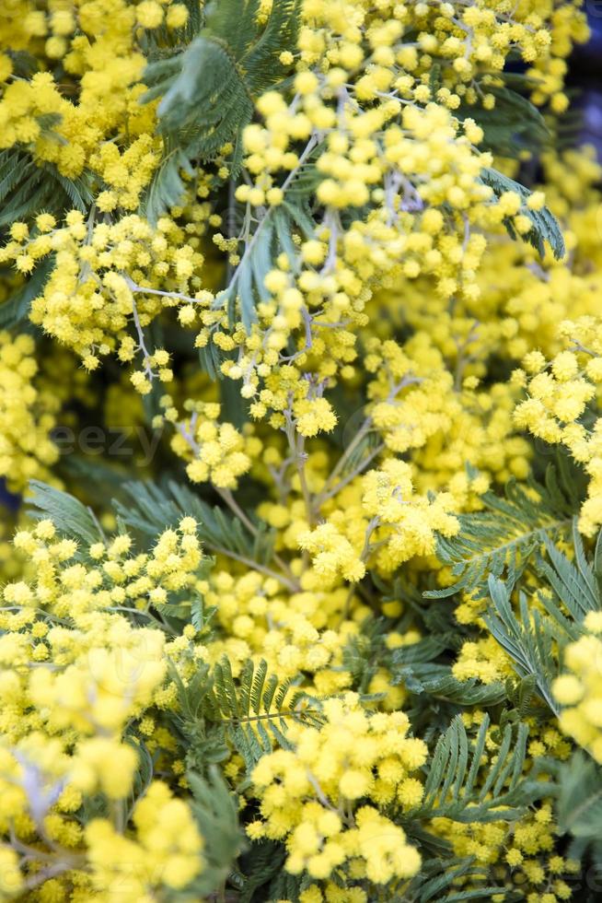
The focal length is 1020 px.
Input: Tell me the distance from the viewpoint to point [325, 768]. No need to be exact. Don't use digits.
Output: thirty centimetres
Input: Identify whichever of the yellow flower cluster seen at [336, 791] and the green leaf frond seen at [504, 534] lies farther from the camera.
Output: the green leaf frond
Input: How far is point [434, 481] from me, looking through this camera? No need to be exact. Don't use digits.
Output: thirty-nine centimetres
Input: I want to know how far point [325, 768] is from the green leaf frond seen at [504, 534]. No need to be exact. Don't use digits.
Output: eleven centimetres
